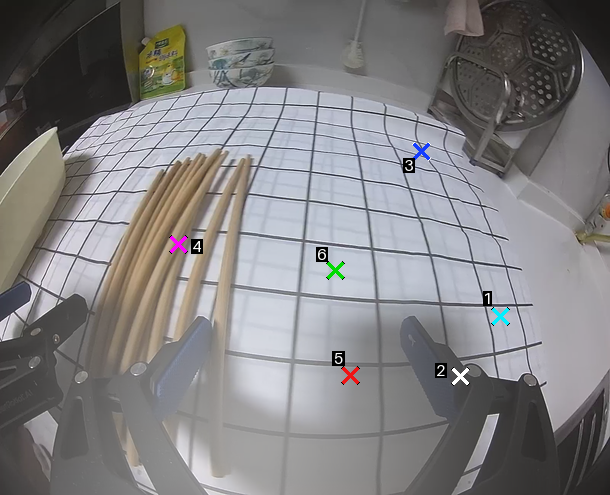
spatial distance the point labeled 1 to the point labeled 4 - 9.5 in
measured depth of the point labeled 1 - 5.2 in
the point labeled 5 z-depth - 4.3 in
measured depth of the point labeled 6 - 5.7 in
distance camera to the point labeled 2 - 2.4 in
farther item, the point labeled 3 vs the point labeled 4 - The point labeled 3
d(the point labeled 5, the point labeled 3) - 10.7 in
